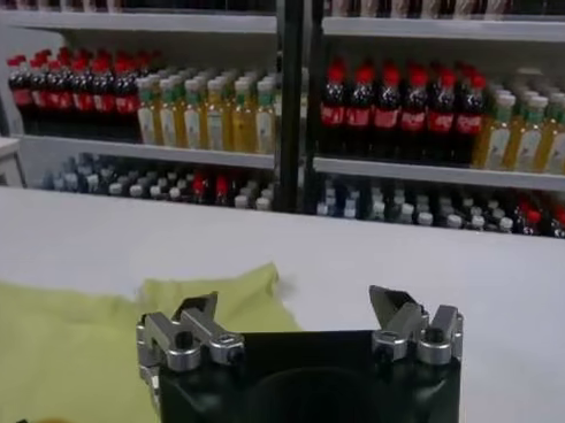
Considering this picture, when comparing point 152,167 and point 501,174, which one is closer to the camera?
point 501,174

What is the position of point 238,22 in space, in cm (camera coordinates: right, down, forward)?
(-11.3, -49.0, 99.3)

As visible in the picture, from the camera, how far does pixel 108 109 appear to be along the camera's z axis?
1164 mm

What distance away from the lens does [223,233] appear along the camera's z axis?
55.4cm

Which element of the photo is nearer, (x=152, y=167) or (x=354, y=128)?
(x=354, y=128)

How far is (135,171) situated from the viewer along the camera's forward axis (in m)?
1.397

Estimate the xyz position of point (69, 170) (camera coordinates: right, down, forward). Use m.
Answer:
(-0.787, -0.150, 1.414)

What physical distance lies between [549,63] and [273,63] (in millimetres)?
875

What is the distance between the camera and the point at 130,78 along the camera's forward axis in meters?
1.134

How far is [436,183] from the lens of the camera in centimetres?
128.8

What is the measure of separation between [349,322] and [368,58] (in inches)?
40.86

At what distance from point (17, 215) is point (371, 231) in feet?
1.795

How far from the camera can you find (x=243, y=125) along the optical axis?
1114mm

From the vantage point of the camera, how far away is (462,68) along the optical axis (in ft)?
3.705

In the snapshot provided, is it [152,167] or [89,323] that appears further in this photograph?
[152,167]

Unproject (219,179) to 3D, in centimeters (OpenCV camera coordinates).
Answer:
(-20.4, -10.2, 123.6)

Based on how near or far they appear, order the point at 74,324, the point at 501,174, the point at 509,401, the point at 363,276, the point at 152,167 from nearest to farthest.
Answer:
the point at 509,401
the point at 74,324
the point at 363,276
the point at 501,174
the point at 152,167

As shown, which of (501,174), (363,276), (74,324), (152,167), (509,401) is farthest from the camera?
(152,167)

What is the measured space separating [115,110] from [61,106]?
0.180 metres

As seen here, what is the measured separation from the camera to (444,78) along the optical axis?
0.975m

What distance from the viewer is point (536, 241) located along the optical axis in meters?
0.546

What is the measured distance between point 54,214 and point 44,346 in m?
0.304

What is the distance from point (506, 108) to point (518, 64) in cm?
34.7
